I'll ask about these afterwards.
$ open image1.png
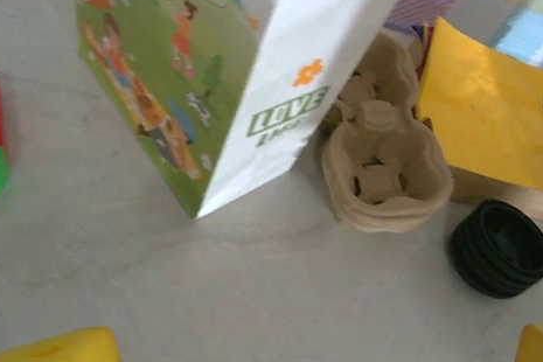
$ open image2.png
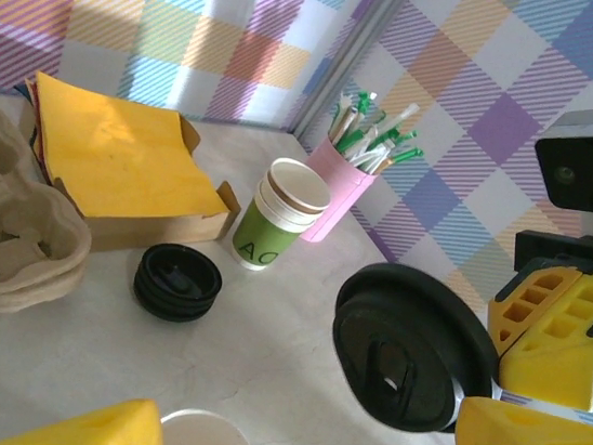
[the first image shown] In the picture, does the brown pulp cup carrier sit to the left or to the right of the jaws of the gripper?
Right.
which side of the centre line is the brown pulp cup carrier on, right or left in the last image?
Left.
